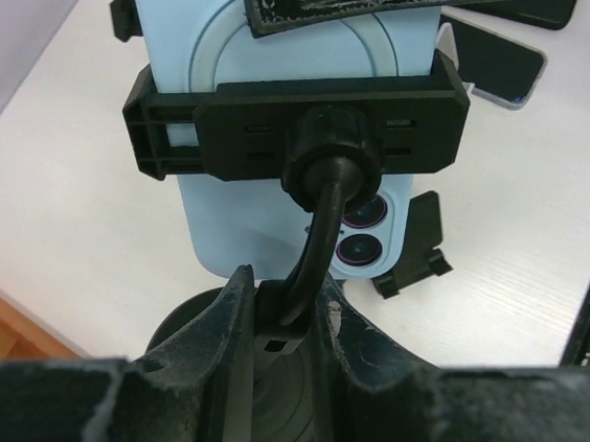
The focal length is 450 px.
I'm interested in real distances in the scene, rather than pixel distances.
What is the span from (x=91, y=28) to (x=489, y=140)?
0.515m

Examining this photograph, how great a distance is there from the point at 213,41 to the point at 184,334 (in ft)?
0.231

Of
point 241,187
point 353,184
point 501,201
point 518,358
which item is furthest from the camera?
point 501,201

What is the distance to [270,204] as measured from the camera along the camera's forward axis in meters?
0.144

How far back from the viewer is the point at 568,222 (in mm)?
457

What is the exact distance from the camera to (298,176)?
10.9 centimetres

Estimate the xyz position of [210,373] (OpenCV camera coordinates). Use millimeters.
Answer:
(-13, 23, 68)

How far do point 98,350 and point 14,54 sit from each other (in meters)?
0.397

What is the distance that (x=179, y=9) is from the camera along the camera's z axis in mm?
107

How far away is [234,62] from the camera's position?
114 millimetres

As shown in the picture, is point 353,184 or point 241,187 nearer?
point 353,184

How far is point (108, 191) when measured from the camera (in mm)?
524

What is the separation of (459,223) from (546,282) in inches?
3.92

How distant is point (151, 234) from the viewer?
0.504m

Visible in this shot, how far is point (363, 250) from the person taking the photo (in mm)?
152

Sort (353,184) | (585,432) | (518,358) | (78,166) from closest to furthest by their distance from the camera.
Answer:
1. (585,432)
2. (353,184)
3. (518,358)
4. (78,166)

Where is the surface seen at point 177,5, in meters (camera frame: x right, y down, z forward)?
(-0.028, -0.052, 0.107)

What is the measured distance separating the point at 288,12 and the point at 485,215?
419 millimetres

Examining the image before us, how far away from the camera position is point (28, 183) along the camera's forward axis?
539 mm

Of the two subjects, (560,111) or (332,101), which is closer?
(332,101)

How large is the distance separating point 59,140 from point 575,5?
2.069 feet

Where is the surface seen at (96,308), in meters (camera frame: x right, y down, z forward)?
(-0.217, 0.096, 0.489)

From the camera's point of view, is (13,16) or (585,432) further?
(13,16)
